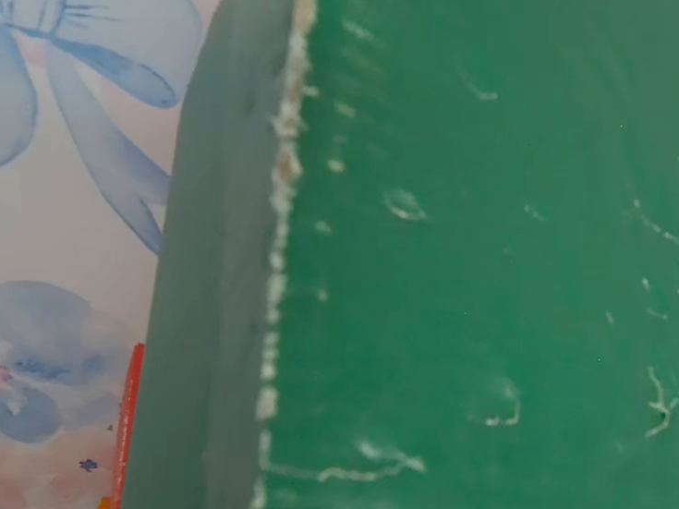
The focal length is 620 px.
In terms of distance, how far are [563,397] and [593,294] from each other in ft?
0.064

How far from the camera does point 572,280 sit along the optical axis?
0.311 feet

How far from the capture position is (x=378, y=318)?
0.254 feet

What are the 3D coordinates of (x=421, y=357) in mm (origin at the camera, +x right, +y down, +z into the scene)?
(10, 12, 78)

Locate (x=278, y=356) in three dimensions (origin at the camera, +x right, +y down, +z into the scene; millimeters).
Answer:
(-6, 11, 70)

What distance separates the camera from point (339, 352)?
7.3 centimetres

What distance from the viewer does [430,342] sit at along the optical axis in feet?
0.261

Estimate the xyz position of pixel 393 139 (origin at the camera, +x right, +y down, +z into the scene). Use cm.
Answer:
(0.8, -1.4, 8.8)

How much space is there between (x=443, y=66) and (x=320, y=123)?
0.025 metres

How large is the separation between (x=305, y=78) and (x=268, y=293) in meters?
0.027

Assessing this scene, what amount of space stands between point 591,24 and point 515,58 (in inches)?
1.10

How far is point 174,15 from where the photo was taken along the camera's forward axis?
0.368m

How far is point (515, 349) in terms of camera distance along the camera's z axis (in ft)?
0.279

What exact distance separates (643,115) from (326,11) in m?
0.069

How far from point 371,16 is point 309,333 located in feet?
0.148

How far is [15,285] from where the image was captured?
44.0 cm

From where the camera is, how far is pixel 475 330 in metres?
0.083

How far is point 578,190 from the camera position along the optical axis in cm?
10.3
